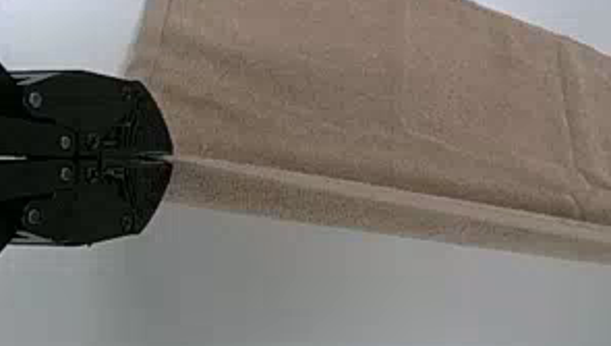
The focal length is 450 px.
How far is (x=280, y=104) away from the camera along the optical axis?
1.045 ft

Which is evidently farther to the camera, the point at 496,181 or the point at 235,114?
the point at 496,181

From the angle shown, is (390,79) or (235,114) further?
(390,79)

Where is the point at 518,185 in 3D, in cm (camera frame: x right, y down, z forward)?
(18.1, 1.0, 37.3)

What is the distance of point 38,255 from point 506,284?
31.9 cm

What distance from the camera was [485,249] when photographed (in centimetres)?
34.8

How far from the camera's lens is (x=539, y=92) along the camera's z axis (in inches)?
16.40

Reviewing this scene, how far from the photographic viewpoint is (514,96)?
0.404m

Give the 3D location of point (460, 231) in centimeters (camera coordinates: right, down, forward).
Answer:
(11.7, 4.3, 33.4)

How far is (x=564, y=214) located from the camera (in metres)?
0.382

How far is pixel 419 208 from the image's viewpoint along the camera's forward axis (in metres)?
0.313

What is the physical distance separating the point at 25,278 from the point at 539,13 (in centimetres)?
49.9

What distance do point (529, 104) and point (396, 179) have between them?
0.566ft

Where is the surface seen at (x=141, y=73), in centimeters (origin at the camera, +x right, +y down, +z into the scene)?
(-10.5, -6.4, 29.0)

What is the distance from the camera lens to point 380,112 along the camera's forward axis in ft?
1.136

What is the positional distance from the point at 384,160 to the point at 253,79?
0.112 meters

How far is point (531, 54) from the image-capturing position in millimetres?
428

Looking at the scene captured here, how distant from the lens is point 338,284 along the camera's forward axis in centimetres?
29.9

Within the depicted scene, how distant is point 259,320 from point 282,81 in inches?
6.41

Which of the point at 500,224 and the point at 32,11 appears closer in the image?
the point at 32,11

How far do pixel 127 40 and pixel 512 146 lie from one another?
0.318 meters
